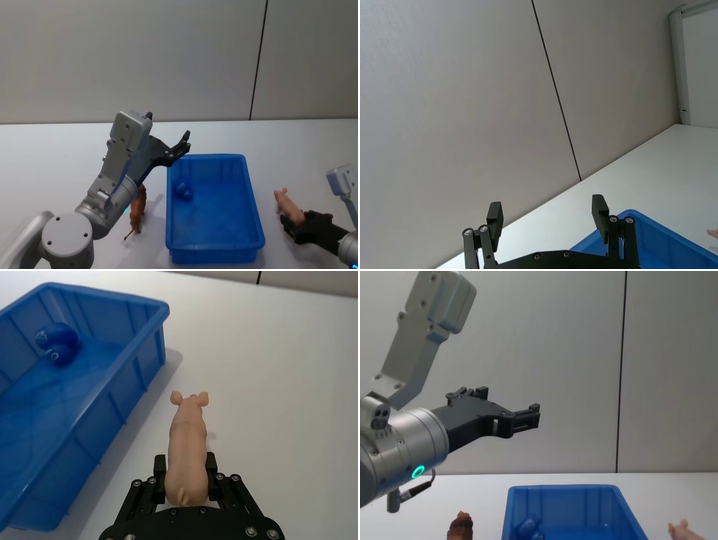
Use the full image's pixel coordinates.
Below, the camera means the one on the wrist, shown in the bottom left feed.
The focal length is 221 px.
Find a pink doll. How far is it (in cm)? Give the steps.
Position in the image: (187, 433)
Endpoints: (168, 448), (206, 448)
Size in pixels = 206 - 168 = 38 px
True size ≈ 2.8 cm
Depth = focal length * true size / size in pixels = 221 * 2.8 / 38 = 16.3 cm
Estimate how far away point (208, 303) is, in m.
0.37
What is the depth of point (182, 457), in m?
0.15
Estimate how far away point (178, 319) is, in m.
0.34
